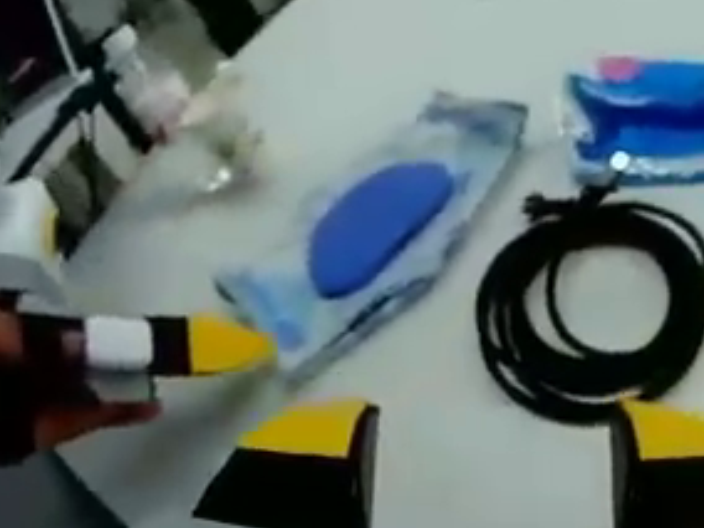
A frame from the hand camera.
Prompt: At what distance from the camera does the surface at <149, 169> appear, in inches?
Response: 26.1 in.

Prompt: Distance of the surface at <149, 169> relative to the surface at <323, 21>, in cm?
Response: 32.5 cm.

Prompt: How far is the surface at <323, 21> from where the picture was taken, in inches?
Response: 27.7 in.

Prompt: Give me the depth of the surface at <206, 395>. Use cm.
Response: 33.1 cm.

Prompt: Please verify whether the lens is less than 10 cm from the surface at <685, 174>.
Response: Nope.

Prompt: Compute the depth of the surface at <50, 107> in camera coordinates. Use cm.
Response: 59.0 cm.

